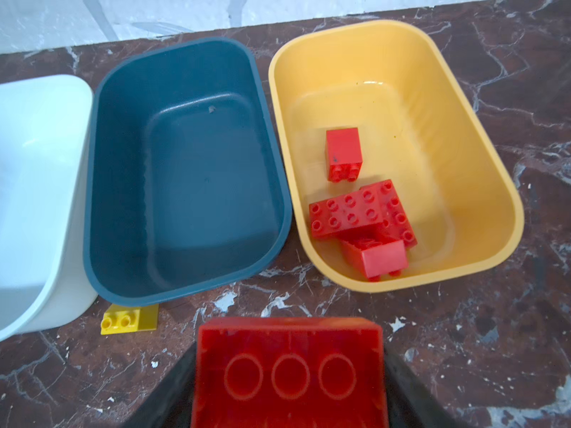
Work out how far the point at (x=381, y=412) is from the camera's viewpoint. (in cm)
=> around 7.2 centimetres
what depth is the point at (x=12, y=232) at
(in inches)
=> around 10.6 inches
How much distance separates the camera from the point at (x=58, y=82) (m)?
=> around 0.259 metres
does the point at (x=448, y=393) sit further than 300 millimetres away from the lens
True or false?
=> false
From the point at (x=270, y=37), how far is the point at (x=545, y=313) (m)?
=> around 0.429 metres
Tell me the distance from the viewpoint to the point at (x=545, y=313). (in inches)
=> around 8.1 inches
